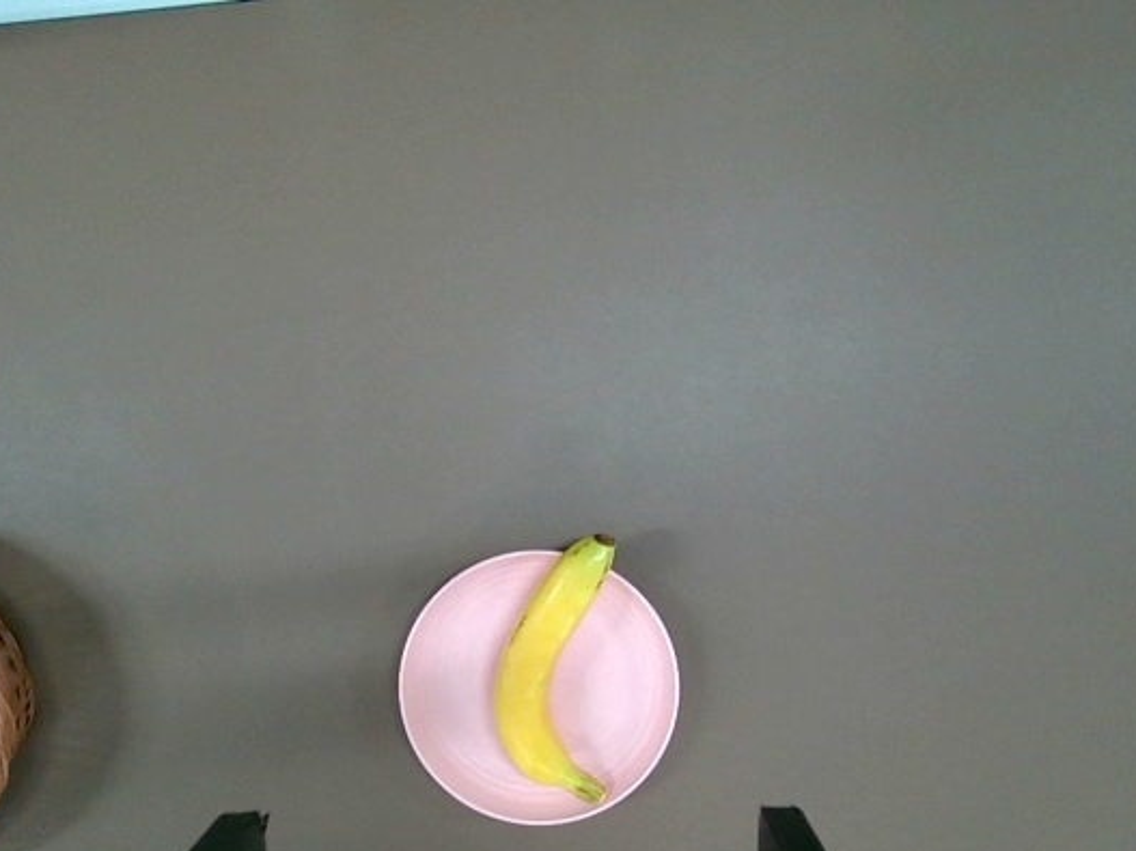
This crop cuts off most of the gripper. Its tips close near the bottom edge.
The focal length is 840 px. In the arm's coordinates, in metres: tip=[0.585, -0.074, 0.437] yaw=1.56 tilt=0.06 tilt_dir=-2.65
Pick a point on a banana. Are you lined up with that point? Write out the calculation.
Banana: at (565, 597)
Going straight down, the gripper lands at: (564, 573)
Gap right in the picture ≈ 0.001 m
Gap up in the picture ≈ -0.016 m
Picture right, in the arm's axes = (cos(yaw), sin(yaw)) = (cos(1.56), sin(1.56)) = (0.011, 1.000)
Picture up, in the arm's axes = (-sin(yaw), cos(yaw)) = (-1.000, 0.011)
Move = gap right * picture right + gap up * picture up = 0.001 * (0.011, 1.000) + (-0.016) * (-1.000, 0.011) = (0.016, 0.001) m
Target = tip + move = (0.585, -0.074) + (0.016, 0.001) = (0.601, -0.073) m
Distance to move = sqrt(0.016^2 + 0.001^2) = 0.016 m
Lined up (within 0.02 m)? 0.016 < 0.02, so yes
